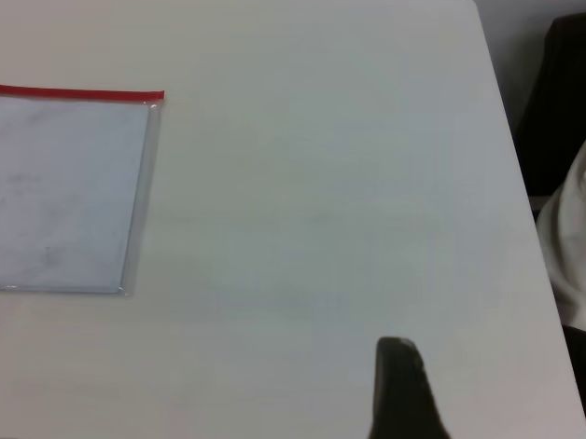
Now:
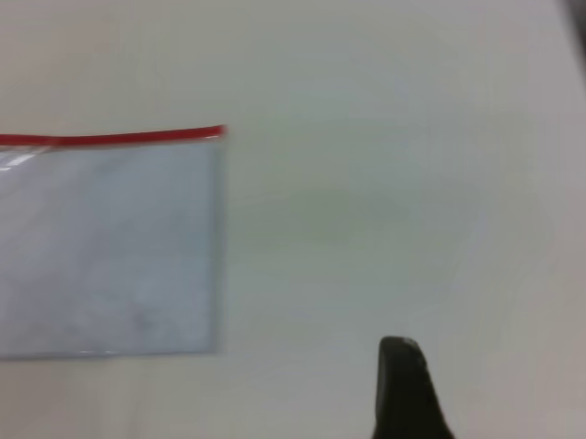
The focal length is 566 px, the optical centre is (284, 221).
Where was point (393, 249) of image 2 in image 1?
[315, 216]
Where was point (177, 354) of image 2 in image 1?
[90, 294]
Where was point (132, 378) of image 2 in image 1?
[38, 314]
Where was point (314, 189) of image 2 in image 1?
[246, 158]
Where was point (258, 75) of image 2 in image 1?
[201, 55]
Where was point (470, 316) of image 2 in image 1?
[381, 279]
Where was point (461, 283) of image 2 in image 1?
[374, 250]
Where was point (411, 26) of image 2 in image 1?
[347, 34]
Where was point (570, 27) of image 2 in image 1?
[484, 53]
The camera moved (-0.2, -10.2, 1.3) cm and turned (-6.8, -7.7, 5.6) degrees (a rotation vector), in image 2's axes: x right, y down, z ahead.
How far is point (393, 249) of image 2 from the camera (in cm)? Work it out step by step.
In image 1: (315, 216)
Lens distortion: small
With the camera's turn undone = (315, 216) rotated by (6.8, 7.7, -5.6) degrees = (389, 141)
Parallax in y = 141 - 249 = -108 px
Pixels from centre = 141 - 221 = -80 px
Depth = (focal length × move down - pixels from centre × move ahead) / parallax = (566 × (-10.2) - (-80) × 1.3) / (-108) = (-5773.2 - (-104)) / (-108) = -5669.2 / (-108) = 52.5 cm
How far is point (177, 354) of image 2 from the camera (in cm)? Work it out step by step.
In image 1: (90, 294)
Lens distortion: small
With the camera's turn undone = (90, 294) rotated by (6.8, 7.7, -5.6) degrees = (178, 239)
Parallax in y = 239 - 354 = -115 px
Pixels from centre = 239 - 221 = 18 px
Depth = (focal length × move down - pixels from centre × move ahead) / parallax = (566 × (-10.2) - 18 × 1.3) / (-115) = (-5773.2 - 23.4) / (-115) = -5796.6 / (-115) = 50.4 cm
